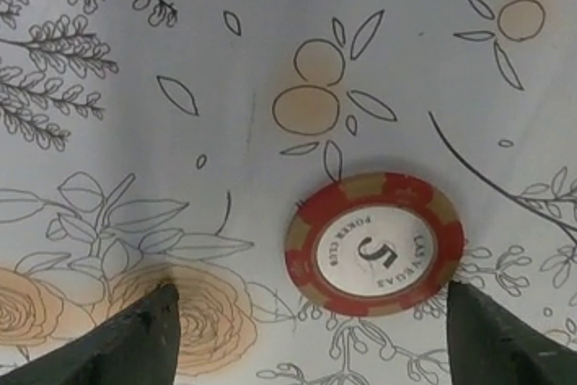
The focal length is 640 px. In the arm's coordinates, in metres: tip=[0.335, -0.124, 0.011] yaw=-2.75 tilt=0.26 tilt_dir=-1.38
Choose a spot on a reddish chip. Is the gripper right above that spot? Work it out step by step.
Reddish chip: at (377, 242)
Going straight down, the gripper lands at: (310, 300)
Gap right in the picture ≈ 0.014 m
Gap up in the picture ≈ 0.017 m
Picture right, in the arm's axes = (cos(yaw), sin(yaw)) = (cos(-2.75), sin(-2.75)) = (-0.924, -0.382)
Picture up, in the arm's axes = (-sin(yaw), cos(yaw)) = (0.382, -0.924)
Move = gap right × picture right + gap up × picture up = 0.014 × (-0.924, -0.382) + 0.017 × (0.382, -0.924) = (-0.006, -0.021) m
New position = tip + move = (0.335, -0.124) + (-0.006, -0.021) = (0.329, -0.145) m
Distance to move = √((-0.006)² + (-0.021)²) = 0.022 m
Lined up (within 0.02 m)? 0.022 ≥ 0.02, so no
